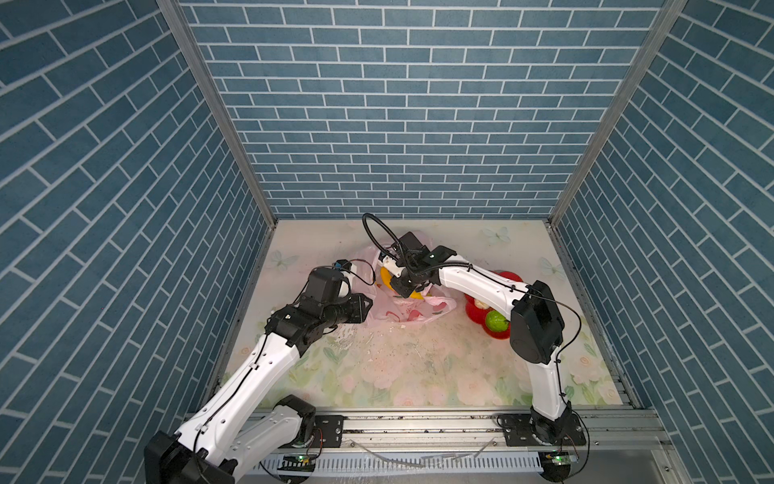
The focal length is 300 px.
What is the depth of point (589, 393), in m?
0.82
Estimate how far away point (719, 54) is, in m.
0.62
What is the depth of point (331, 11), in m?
0.72
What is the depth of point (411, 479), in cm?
69.3
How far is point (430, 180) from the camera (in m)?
1.11
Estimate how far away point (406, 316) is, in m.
0.95
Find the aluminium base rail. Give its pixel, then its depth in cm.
(606, 431), 77.2 cm
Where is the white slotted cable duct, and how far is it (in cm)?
(326, 463), 71.4 cm
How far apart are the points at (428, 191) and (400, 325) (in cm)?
52.4
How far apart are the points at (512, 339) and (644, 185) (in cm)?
62.9
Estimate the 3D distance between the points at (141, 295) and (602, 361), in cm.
120.0
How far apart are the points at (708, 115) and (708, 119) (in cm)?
1.0
